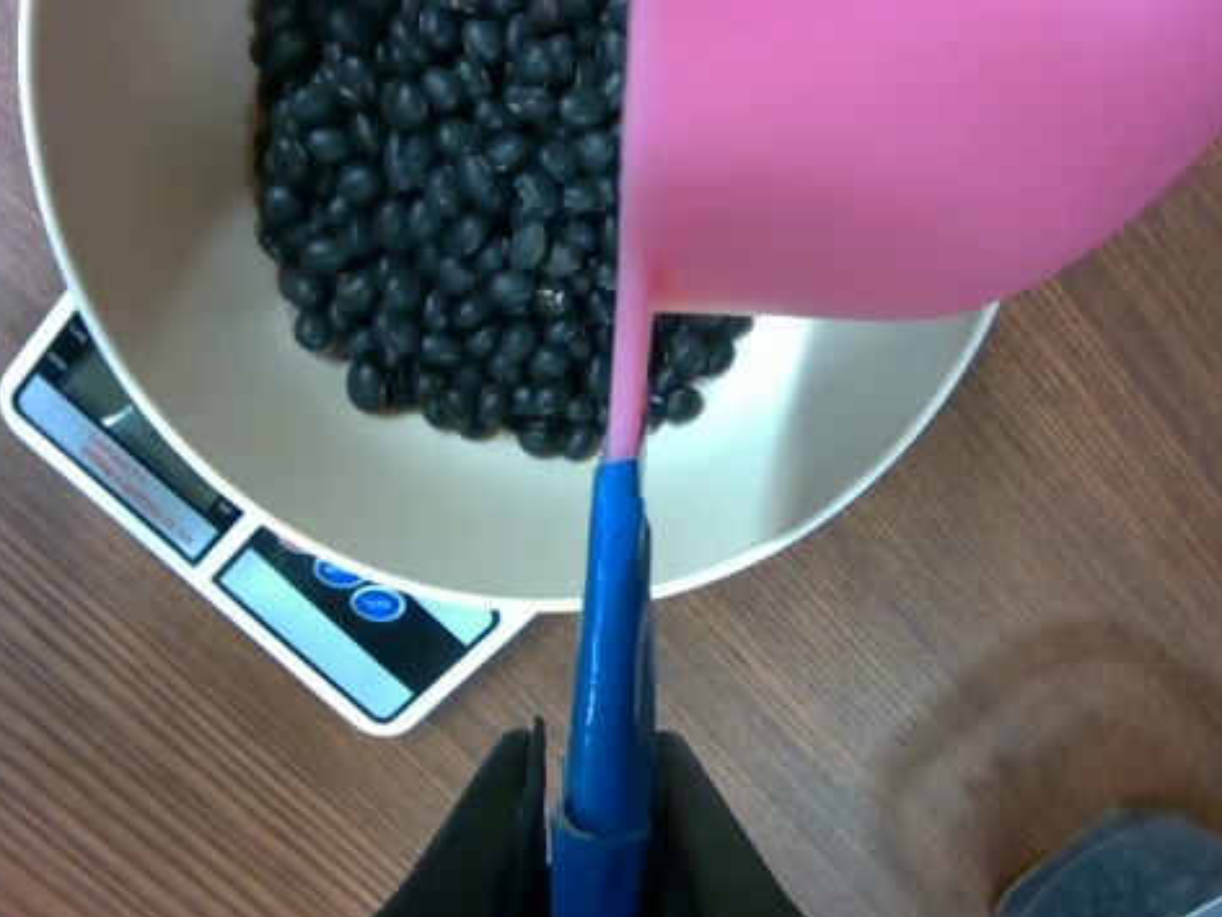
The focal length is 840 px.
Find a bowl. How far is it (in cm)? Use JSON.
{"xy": [446, 516], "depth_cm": 17.9}
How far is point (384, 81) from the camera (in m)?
0.176
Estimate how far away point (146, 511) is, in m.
0.239
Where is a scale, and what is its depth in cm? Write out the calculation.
Position in the image: (379, 646)
Edge pixels: (8, 368), (461, 682)
Span in the image = √((461 - 8)² + (682 - 368)²) = 551 px
Physical span ≈ 15.4 cm
Depth = focal length · physical span / span in the image = 840 · 15.4 / 551 = 23.5 cm
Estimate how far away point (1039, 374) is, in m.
0.252
